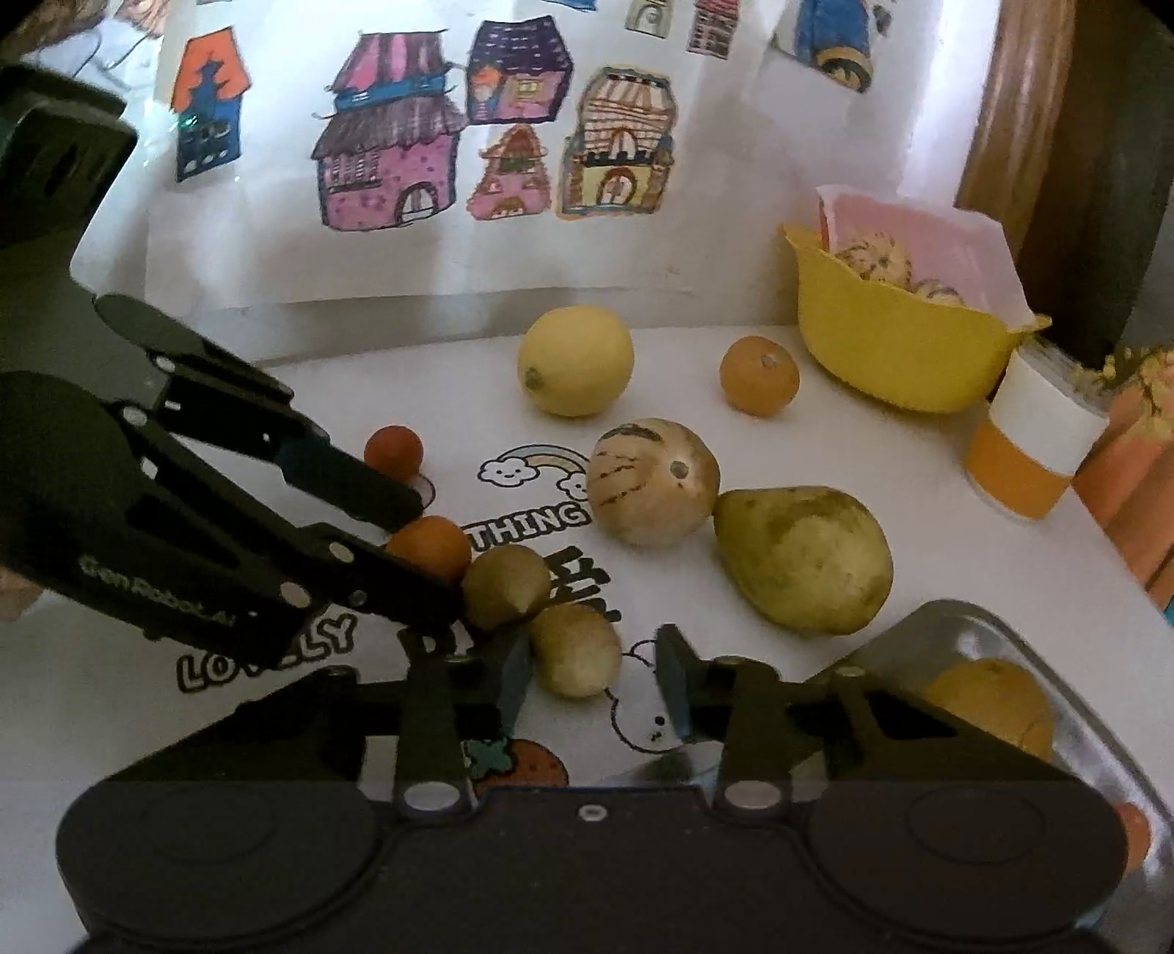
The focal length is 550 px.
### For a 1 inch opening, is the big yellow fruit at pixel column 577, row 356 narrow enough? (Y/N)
N.

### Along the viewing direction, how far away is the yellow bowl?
11.8 inches.

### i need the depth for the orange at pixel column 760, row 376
11.6 inches.

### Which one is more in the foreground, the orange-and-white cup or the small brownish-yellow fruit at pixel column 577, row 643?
The small brownish-yellow fruit.

